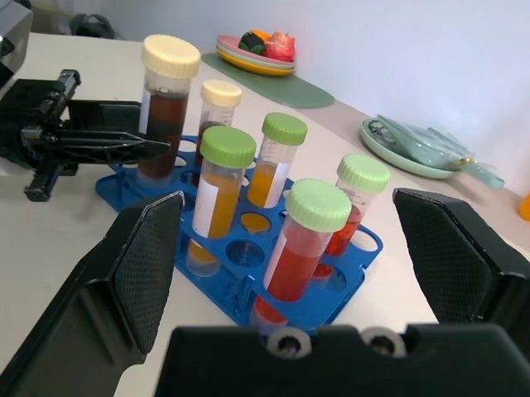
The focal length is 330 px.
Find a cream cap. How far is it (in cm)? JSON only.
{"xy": [168, 55], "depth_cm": 21.2}
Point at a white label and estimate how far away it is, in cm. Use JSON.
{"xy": [207, 192], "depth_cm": 21.6}
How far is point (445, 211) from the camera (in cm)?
7.8
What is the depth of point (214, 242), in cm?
23.4
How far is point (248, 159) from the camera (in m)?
0.21
